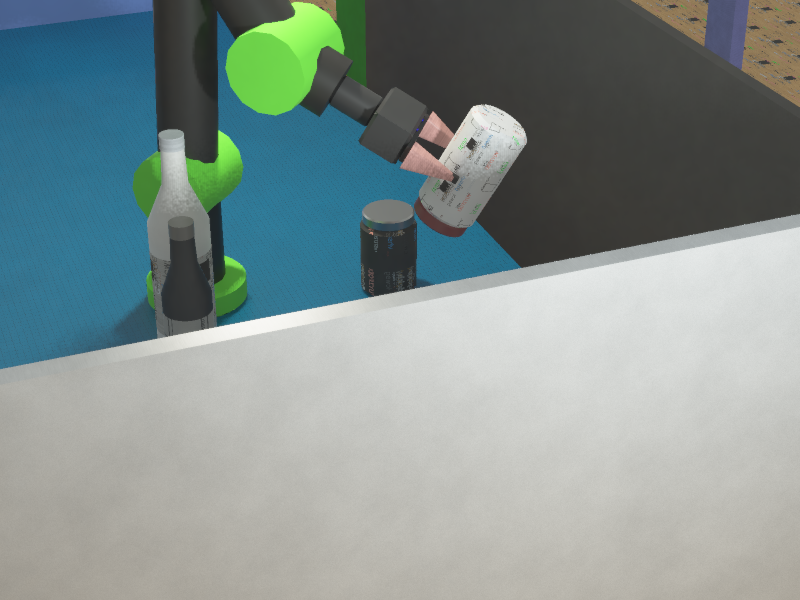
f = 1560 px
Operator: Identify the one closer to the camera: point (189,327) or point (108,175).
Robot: point (189,327)
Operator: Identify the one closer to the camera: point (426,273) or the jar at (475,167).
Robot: the jar at (475,167)
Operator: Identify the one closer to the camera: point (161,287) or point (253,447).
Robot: point (253,447)
